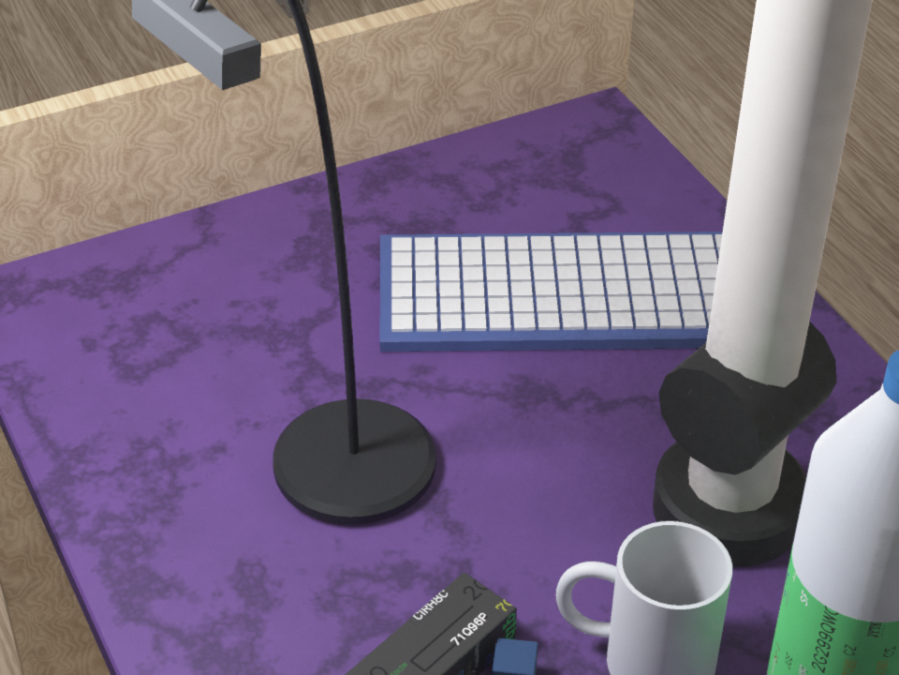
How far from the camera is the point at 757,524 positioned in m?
1.237

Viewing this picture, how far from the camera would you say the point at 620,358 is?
140.9 cm

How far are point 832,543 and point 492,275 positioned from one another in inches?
20.26

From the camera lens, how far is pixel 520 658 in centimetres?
116.2

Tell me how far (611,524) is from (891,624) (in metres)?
0.292

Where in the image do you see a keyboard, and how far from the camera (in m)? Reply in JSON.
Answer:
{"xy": [547, 291], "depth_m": 1.441}

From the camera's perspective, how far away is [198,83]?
146.4 cm

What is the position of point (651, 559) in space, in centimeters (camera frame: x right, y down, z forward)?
(13.0, 14.3, 117.2)

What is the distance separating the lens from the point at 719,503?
1.243m

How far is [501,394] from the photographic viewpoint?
1.378m

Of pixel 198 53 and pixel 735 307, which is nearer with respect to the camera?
pixel 198 53

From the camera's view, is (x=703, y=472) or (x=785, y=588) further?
(x=703, y=472)

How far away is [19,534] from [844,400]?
0.776 m

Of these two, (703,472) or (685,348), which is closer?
(703,472)

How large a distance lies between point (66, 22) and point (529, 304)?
73.78 inches

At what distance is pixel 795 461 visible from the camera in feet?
4.201

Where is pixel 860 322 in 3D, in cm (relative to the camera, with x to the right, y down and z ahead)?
(57.4, -2.0, 253.9)

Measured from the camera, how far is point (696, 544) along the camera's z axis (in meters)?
1.157
